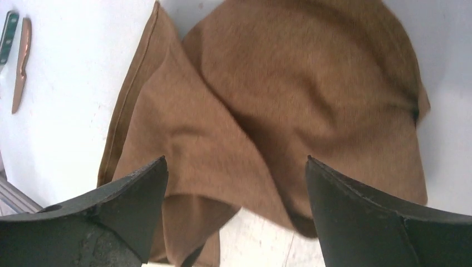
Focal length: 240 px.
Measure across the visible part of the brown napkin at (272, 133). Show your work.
Actual size ≈ 30.1 cm
Endpoints: (108, 133), (415, 133)
Size in the image = 415 - 108 = 307 px
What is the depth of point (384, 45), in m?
0.156
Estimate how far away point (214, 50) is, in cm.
20.5
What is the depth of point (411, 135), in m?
0.163
